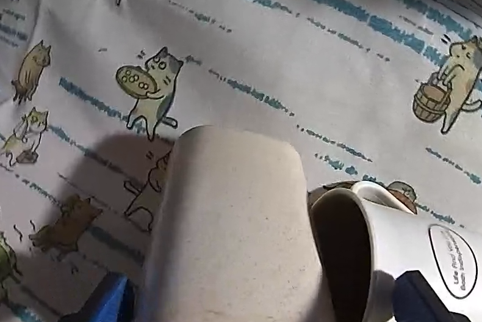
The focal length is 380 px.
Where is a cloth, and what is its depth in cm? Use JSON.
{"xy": [295, 11], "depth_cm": 17.3}
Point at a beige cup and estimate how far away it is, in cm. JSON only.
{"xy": [234, 317], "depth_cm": 10.0}
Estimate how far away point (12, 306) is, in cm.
13.3
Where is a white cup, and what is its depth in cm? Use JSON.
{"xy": [451, 262], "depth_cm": 13.3}
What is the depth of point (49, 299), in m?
0.144
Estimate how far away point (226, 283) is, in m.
0.108
